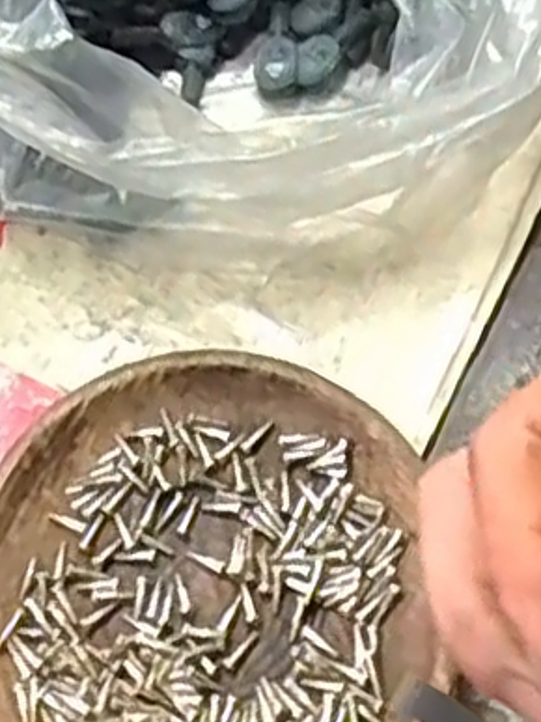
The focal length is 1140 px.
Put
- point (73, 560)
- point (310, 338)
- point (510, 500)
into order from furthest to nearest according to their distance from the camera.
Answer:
point (310, 338), point (73, 560), point (510, 500)

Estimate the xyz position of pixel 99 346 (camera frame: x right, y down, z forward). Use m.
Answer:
(-0.047, -0.004, 0.315)

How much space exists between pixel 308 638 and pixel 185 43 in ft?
0.616

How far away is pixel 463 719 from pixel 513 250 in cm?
16.0

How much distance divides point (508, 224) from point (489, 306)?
1.07 inches

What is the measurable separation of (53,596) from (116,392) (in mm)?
51

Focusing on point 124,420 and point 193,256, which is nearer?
point 124,420

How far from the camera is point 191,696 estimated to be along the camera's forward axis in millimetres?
264

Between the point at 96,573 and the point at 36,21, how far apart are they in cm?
14.4

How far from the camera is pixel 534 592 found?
17.9 centimetres

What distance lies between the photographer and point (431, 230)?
32.9cm

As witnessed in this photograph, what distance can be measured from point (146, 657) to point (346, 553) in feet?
0.168

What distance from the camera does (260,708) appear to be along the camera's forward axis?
262 millimetres

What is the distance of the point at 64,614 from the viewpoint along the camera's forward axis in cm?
27.3

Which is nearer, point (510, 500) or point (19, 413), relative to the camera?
point (510, 500)

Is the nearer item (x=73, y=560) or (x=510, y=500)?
(x=510, y=500)

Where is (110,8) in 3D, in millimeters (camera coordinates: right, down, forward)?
(-51, -111, 350)

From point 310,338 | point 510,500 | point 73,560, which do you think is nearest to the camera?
point 510,500

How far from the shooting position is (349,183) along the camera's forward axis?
0.993 feet

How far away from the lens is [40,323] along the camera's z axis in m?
0.318

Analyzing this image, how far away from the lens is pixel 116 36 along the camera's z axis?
1.155 ft

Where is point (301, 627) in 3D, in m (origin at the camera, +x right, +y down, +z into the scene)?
(0.007, 0.060, 0.271)

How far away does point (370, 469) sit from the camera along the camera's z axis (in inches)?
11.14
